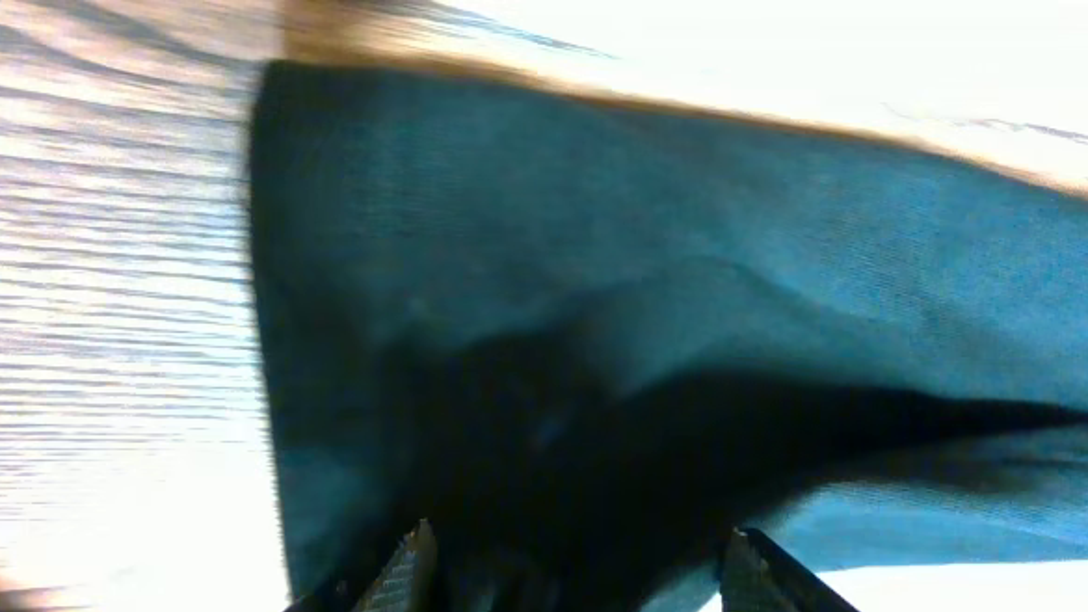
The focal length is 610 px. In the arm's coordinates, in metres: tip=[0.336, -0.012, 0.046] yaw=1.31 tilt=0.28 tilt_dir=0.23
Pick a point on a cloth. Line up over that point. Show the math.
Cloth: at (646, 328)
Going straight down, the gripper lands at: (549, 339)
Offset right in the image ≈ 0.021 m
Offset up in the image ≈ 0.002 m
Image right, in the arm's axes = (cos(yaw), sin(yaw)) = (cos(1.31), sin(1.31)) = (0.258, 0.966)
Image up, in the arm's axes = (-sin(yaw), cos(yaw)) = (-0.966, 0.258)
Move = offset right × image right + offset up × image up = 0.021 × (0.258, 0.966) + 0.002 × (-0.966, 0.258) = (0.003, 0.021) m
Target = tip + move = (0.336, -0.012) + (0.003, 0.021) = (0.339, 0.009) m
Length of the move = √(0.003² + 0.021²) = 0.021 m
Already lined up (within 0.02 m)? 0.021 ≥ 0.02, so no
